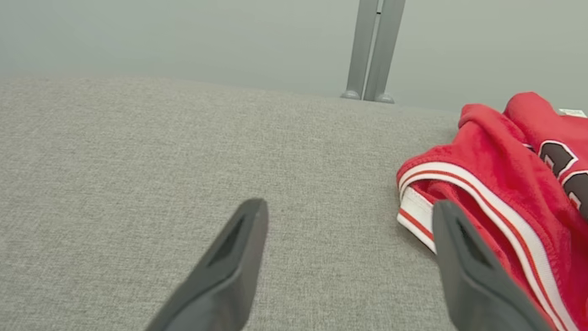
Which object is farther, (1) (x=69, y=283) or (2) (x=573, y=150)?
(2) (x=573, y=150)

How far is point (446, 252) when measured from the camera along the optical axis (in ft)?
0.295

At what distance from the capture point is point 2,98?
40.5cm

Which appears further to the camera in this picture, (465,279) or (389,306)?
(389,306)

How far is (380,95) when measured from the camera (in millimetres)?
800

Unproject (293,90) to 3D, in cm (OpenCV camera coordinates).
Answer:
(0.0, -14.1, 79.7)

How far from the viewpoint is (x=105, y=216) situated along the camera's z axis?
0.879 ft

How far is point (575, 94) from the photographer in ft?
2.563

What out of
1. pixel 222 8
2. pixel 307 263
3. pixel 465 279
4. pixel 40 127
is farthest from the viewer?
pixel 222 8

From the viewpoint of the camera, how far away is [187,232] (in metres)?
0.259

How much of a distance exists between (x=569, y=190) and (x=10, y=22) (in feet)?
2.819

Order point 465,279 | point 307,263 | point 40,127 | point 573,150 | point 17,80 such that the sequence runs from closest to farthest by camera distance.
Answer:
point 465,279 → point 307,263 → point 573,150 → point 40,127 → point 17,80

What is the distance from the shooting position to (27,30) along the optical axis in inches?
29.62

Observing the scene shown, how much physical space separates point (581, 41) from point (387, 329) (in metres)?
0.776

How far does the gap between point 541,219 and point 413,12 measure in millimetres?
563

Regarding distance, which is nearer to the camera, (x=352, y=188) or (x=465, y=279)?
(x=465, y=279)

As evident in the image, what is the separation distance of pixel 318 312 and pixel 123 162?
188 millimetres

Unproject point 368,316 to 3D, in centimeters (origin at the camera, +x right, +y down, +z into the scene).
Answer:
(4.0, 8.2, 21.6)

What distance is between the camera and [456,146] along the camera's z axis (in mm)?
280

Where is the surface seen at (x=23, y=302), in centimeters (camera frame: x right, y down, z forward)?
(-13.7, 7.0, 21.6)

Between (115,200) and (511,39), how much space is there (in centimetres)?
72.7

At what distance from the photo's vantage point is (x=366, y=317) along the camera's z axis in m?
0.215

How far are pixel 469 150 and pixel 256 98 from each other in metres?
0.235
